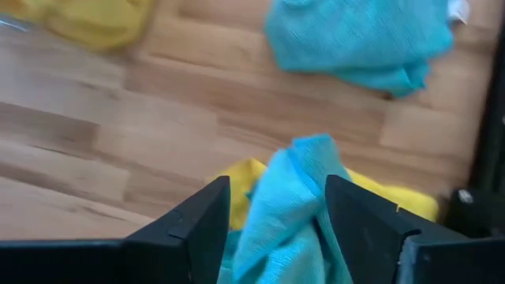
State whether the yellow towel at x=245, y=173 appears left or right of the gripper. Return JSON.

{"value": "left"}

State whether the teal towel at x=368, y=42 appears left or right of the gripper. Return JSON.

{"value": "right"}

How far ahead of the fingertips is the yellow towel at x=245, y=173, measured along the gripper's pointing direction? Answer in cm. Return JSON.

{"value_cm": 14.3}

